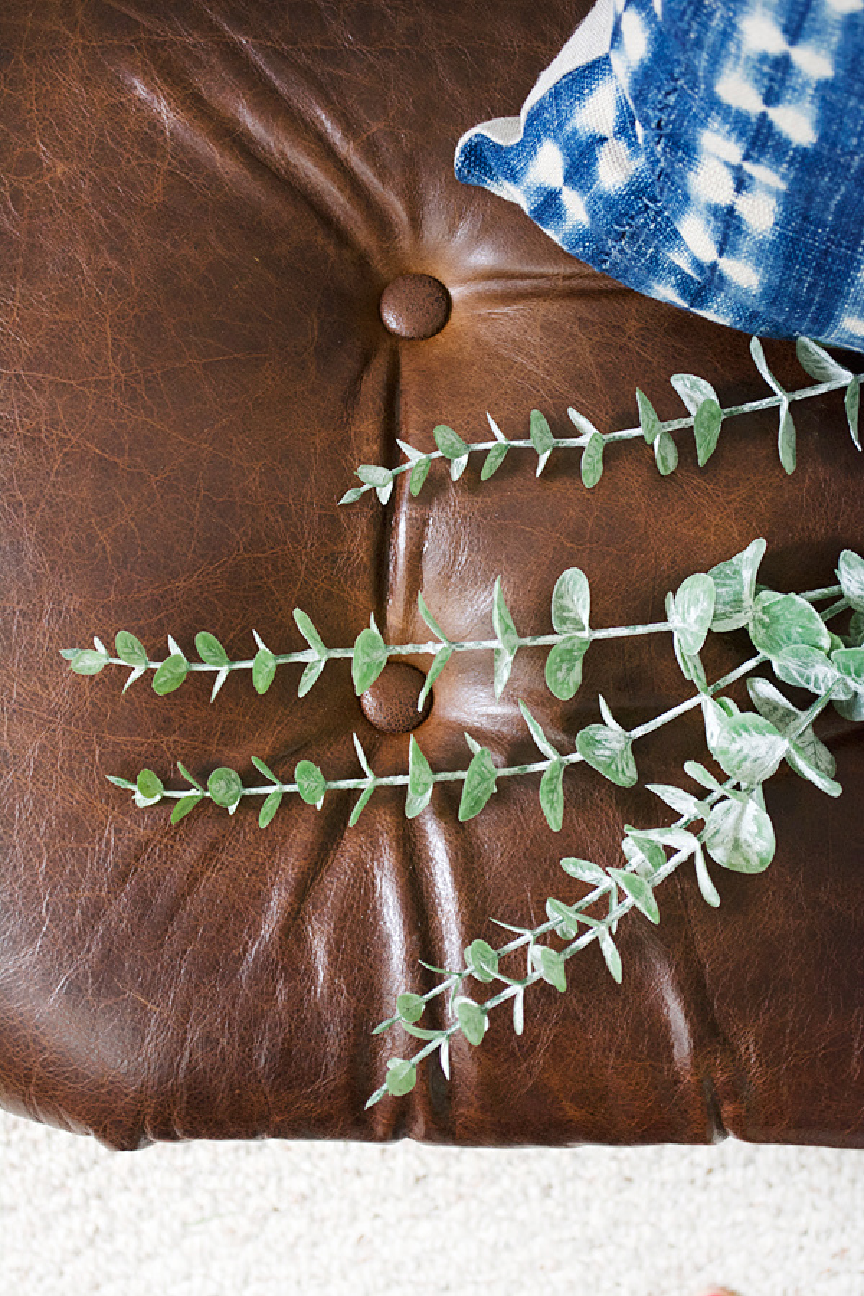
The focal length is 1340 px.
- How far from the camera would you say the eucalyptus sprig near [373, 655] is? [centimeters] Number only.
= 52.7
